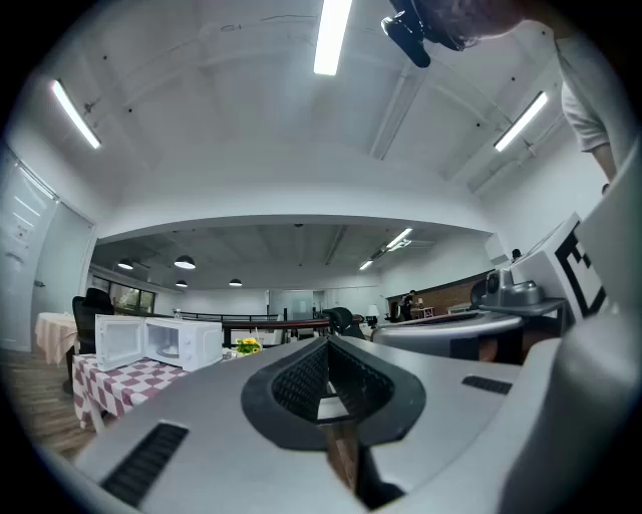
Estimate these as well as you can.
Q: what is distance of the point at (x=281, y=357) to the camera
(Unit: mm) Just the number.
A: 72
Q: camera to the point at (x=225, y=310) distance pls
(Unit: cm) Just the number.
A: 517.1
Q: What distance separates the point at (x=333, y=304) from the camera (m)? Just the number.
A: 5.640
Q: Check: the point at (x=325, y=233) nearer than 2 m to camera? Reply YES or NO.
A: NO
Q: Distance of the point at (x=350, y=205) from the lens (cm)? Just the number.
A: 179.7
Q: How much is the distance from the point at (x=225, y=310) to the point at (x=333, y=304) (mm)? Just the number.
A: 4263
